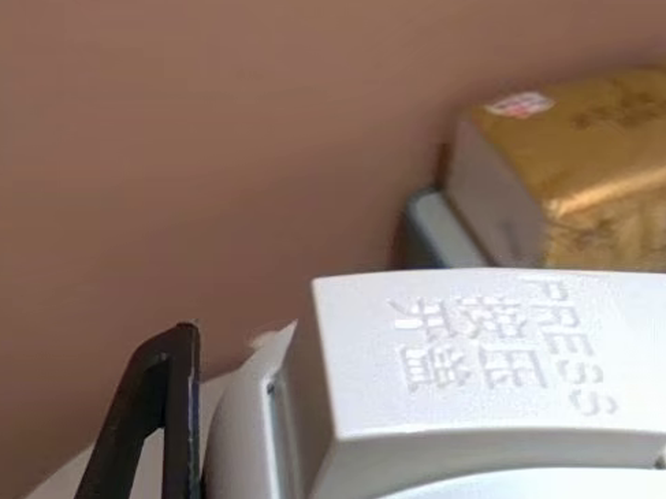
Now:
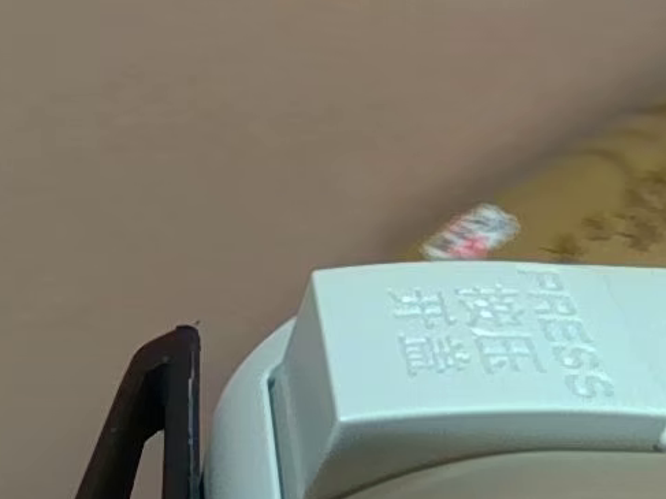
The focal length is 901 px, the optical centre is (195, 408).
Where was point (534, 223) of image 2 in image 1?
[561, 104]
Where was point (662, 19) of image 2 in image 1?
[653, 18]
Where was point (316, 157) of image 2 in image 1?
[432, 26]
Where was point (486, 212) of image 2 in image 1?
[524, 96]
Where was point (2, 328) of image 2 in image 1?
[190, 69]
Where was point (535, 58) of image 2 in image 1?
[578, 11]
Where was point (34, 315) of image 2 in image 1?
[215, 68]
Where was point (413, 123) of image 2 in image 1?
[496, 27]
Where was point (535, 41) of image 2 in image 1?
[583, 0]
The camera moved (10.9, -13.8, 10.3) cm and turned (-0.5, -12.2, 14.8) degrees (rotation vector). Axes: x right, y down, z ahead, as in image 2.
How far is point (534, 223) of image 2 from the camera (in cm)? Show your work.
Same point in image 1: (561, 104)
Lens distortion: small
With the camera's turn undone = (561, 104) rotated by (0.5, 12.2, -14.8) degrees = (702, -58)
Parallax in y = -58 - 223 = -281 px
Pixels from centre = -58 - 408 = -466 px
Depth = (focal length * move down - pixels from centre * move ahead) / parallax = (901 * (-13.8) - (-466) * 10.3) / (-281) = (-12433.8 - (-4799.8)) / (-281) = -7634 / (-281) = 27.2 cm
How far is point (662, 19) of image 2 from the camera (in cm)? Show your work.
Same point in image 1: (653, 18)
Lens distortion: small
With the camera's turn undone = (653, 18) rotated by (0.5, 12.2, -14.8) degrees = (787, -189)
Parallax in y = -189 - 19 = -208 px
Pixels from centre = -189 - 408 = -597 px
Depth = (focal length * move down - pixels from centre * move ahead) / parallax = (901 * (-13.8) - (-597) * 10.3) / (-208) = (-12433.8 - (-6149.1)) / (-208) = -6284.7 / (-208) = 30.2 cm
